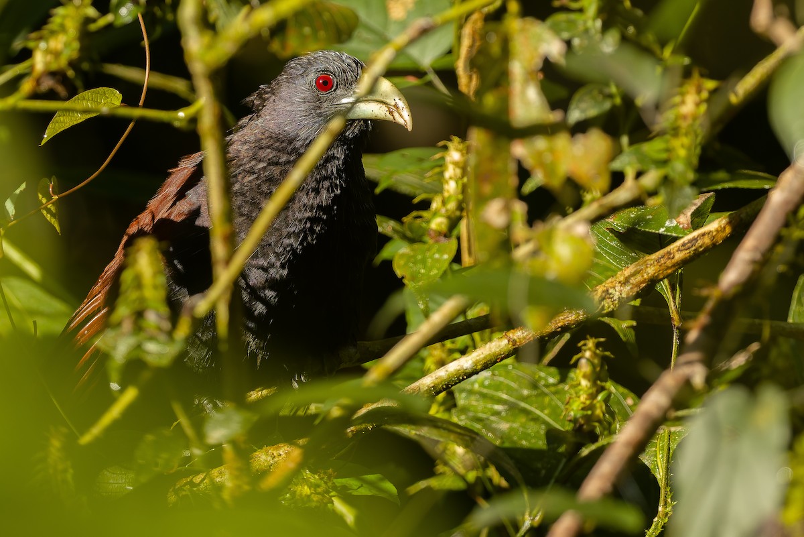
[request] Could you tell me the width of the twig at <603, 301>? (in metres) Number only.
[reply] 0.010
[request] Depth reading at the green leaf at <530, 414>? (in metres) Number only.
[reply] 0.631
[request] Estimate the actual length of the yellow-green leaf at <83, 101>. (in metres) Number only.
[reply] 0.040
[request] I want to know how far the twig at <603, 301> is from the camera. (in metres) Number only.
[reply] 0.534
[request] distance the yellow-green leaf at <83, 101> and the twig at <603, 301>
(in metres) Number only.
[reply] 0.247
